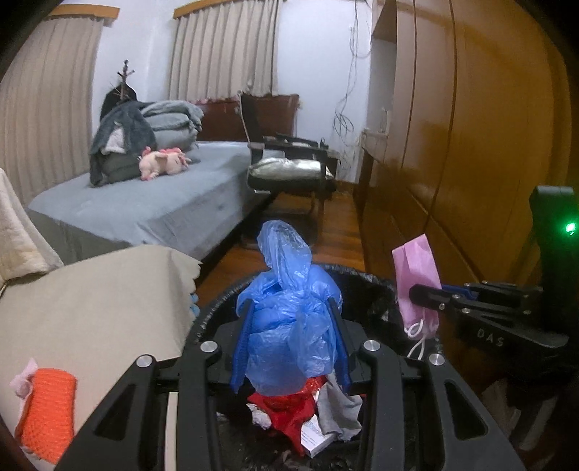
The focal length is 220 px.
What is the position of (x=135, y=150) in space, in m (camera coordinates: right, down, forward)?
(-0.940, -0.584, 1.014)

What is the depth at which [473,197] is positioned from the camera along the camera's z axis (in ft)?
1.071

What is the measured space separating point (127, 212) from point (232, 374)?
0.808 metres

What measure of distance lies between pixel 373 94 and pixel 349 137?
0.571 m

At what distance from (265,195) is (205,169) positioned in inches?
23.04

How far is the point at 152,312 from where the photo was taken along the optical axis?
0.275m

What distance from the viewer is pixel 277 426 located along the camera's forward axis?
0.253m

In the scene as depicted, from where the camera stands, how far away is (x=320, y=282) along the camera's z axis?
13.3 centimetres

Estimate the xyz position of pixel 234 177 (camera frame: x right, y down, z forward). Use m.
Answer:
(-0.313, -0.394, 1.197)

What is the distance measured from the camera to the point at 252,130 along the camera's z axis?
108.8cm

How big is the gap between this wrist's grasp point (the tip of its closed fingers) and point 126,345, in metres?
0.256

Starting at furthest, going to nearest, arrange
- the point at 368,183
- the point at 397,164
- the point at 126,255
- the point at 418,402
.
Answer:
the point at 368,183 → the point at 397,164 → the point at 126,255 → the point at 418,402

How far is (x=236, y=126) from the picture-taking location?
2.214 m

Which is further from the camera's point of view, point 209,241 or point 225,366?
point 209,241

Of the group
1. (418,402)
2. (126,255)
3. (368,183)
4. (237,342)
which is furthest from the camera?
(368,183)

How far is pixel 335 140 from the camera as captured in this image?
2158 mm

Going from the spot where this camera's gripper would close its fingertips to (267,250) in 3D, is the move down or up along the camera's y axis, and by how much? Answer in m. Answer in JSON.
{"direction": "up", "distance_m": 0.032}

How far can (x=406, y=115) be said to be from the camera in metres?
0.738

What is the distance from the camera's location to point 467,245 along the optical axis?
342mm

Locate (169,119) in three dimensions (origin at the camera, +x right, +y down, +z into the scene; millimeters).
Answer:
(-782, -832, 1112)

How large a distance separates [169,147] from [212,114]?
4.577ft

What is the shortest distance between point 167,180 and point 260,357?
1149mm

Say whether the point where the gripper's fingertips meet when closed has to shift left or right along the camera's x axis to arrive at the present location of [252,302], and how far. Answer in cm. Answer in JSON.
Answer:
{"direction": "left", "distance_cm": 1.9}

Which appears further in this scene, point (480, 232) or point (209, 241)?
point (209, 241)

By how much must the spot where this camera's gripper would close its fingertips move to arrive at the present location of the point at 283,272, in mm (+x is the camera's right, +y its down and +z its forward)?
(-3, -19, 2)

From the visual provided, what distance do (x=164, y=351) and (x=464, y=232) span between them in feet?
1.852

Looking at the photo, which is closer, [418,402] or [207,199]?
[418,402]
